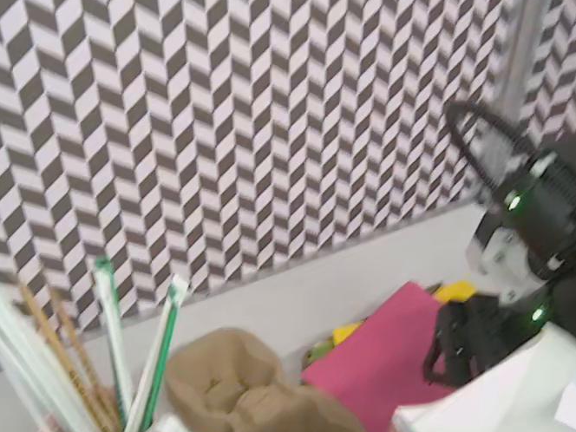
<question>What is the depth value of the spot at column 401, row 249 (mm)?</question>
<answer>854</answer>
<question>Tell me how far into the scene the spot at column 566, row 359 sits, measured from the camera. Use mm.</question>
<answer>318</answer>
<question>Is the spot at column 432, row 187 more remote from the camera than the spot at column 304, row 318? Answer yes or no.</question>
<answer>yes</answer>
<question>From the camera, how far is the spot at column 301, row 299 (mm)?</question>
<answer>758</answer>
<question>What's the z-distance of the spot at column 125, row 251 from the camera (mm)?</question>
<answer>696</answer>
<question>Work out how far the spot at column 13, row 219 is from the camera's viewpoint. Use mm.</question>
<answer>610</answer>
